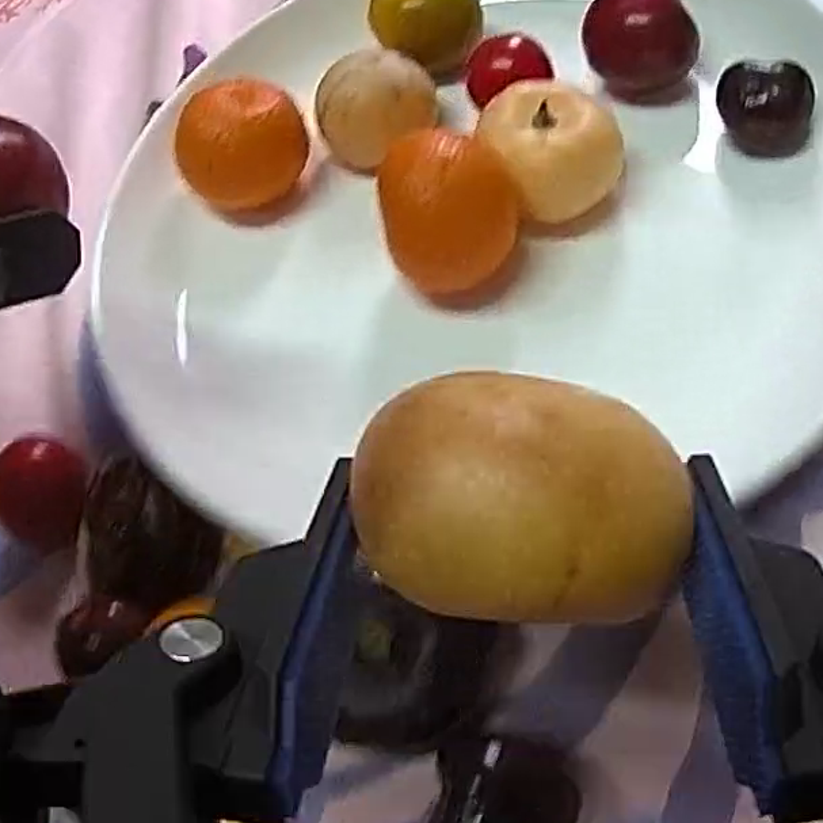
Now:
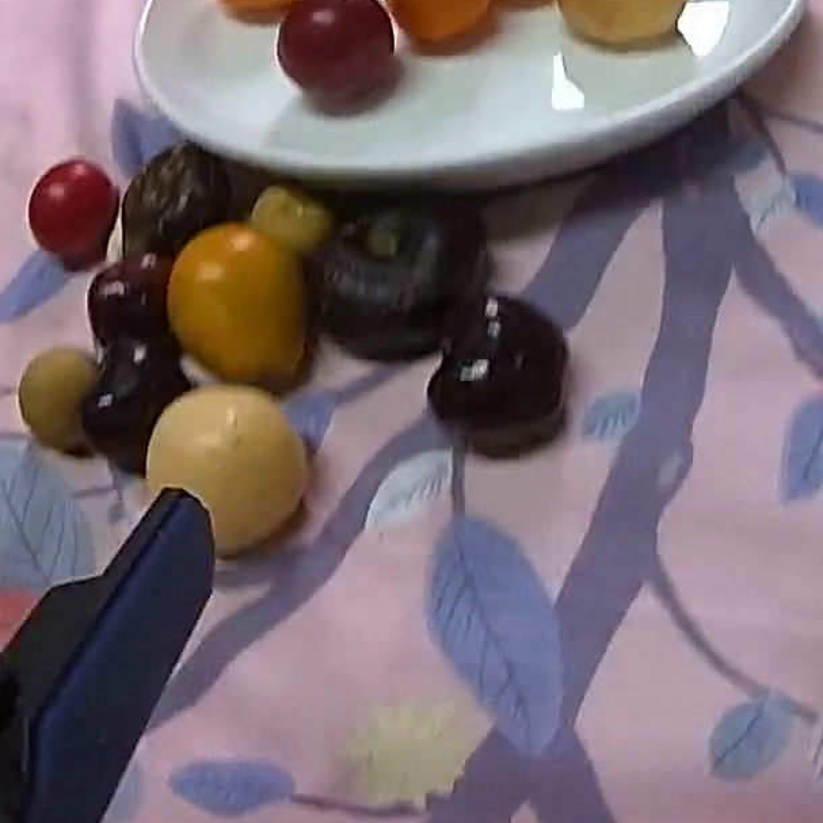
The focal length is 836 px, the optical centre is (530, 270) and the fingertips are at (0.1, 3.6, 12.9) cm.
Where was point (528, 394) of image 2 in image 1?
out of view
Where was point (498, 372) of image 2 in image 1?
out of view
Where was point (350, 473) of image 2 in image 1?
out of view
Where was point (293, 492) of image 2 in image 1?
out of view
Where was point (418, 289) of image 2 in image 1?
[412, 707]
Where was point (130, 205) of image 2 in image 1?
[95, 504]
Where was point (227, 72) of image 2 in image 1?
[205, 290]
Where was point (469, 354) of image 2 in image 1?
[466, 805]
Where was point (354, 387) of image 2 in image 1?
[348, 776]
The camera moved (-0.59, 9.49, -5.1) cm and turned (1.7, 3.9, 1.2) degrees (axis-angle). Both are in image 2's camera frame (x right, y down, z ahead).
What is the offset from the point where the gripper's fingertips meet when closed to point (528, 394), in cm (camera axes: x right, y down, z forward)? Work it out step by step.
In image 1: out of view, so can't triangulate
Depth ≈ 18.7 cm
Right of the camera = (x - centre x) * depth / focal length = (528 - 530) * 18.7 / 836 = 0.0 cm
Down from the camera = (y - centre y) * depth / focal length = (394 - 270) * 18.7 / 836 = 2.8 cm
Offset = (right, down, depth) - fingertips = (0.0, 2.8, 18.7) - (0.1, 3.6, 12.9) = (-0.1, -0.8, 5.8) cm
Would closing now pinch that exact spot? no
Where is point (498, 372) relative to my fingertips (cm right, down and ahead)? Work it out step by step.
In image 1: out of view, so can't triangulate
Depth ≈ 18.7 cm
Right of the camera = (x - centre x) * depth / focal length = (498 - 530) * 18.7 / 836 = -0.7 cm
Down from the camera = (y - centre y) * depth / focal length = (372 - 270) * 18.7 / 836 = 2.3 cm
Offset = (right, down, depth) - fingertips = (-0.7, 2.3, 18.7) - (0.1, 3.6, 12.9) = (-0.8, -1.3, 5.8) cm
Would closing now pinch that exact spot? no
